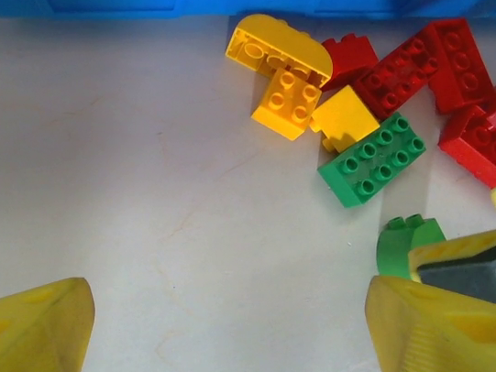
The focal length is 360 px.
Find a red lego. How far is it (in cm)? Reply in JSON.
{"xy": [354, 56], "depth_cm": 22.2}
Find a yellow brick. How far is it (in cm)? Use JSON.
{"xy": [344, 118], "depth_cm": 21.9}
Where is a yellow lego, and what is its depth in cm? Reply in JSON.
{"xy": [264, 43], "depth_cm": 21.8}
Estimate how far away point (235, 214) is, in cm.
21.4
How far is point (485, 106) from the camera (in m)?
0.25
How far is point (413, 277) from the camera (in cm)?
13.8
